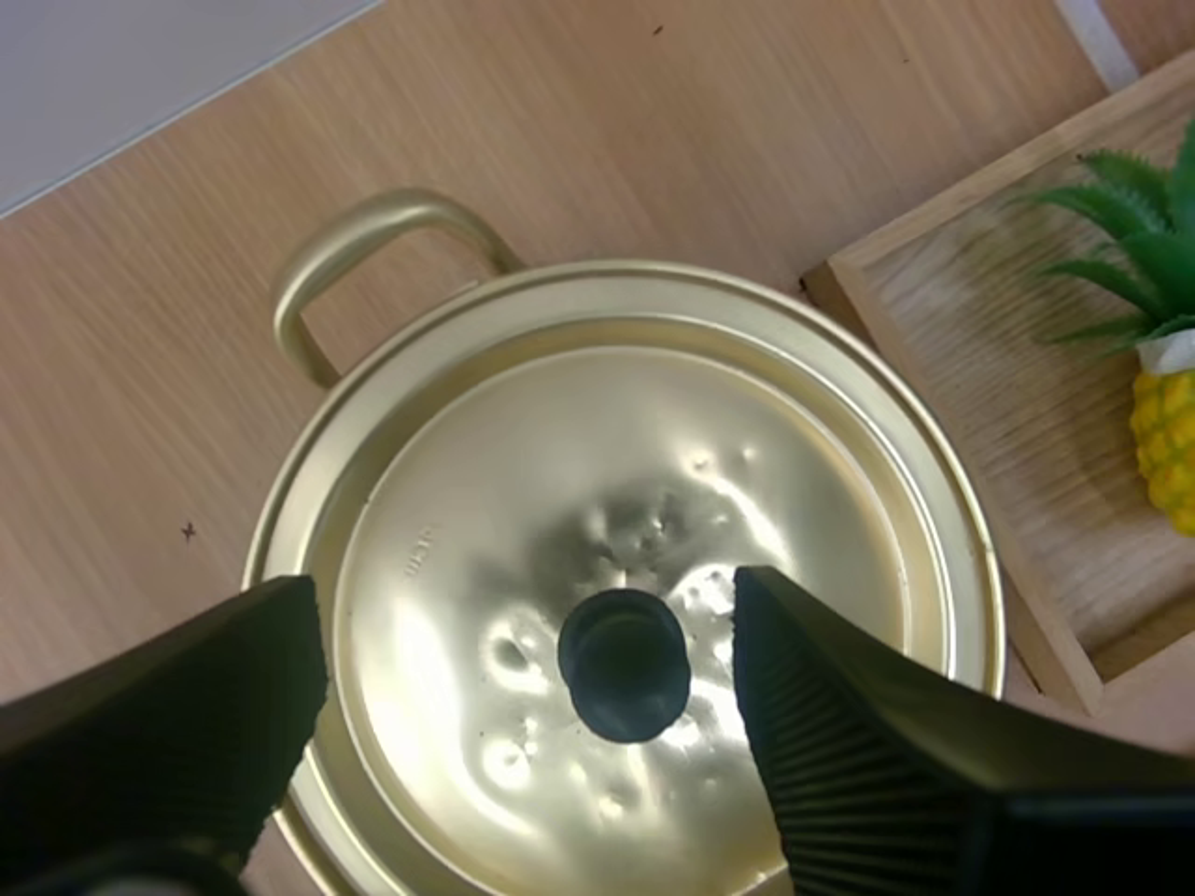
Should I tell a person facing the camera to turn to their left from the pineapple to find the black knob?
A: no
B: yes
A
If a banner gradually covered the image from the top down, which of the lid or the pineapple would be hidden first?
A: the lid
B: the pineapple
B
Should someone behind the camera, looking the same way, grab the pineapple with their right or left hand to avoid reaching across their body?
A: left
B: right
B
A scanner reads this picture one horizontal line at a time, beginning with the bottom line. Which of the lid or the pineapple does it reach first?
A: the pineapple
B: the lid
B
